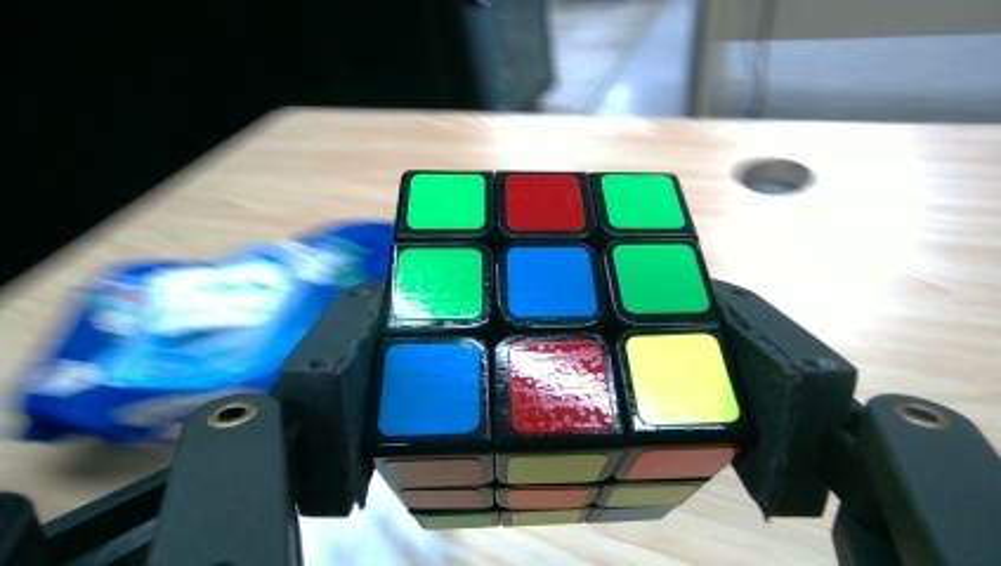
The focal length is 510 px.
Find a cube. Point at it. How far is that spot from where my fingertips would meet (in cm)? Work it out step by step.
Where the fingertips would meet: at (539, 322), depth ≈ 11.2 cm
Cube: at (555, 343), depth ≈ 8.4 cm
Forward = object depth - fingertip depth = 8.4 - 11.2 = -2.8 cm
Right of the fingertips ≈ 0.0 cm
Down from the fingertips ≈ 0.1 cm
Distance = √(forward² + right² + down²) = √((-2.8)² + 0.0² + 0.1²) = 2.8 cm
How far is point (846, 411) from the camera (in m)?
0.07
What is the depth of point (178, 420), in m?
0.24
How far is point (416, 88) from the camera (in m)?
1.42
